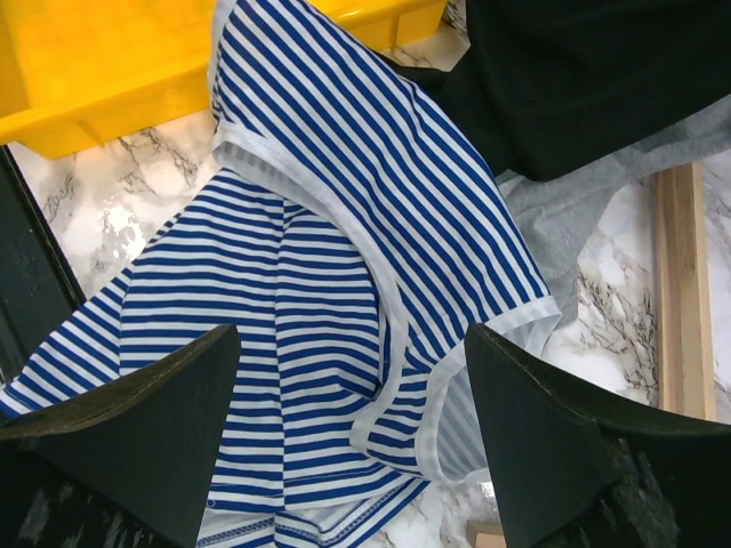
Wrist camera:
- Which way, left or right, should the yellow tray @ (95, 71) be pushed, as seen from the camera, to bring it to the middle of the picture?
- right
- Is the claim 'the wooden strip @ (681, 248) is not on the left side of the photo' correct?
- yes
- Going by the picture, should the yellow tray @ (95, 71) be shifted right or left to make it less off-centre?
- right
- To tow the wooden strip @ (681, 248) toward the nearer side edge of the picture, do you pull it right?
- yes
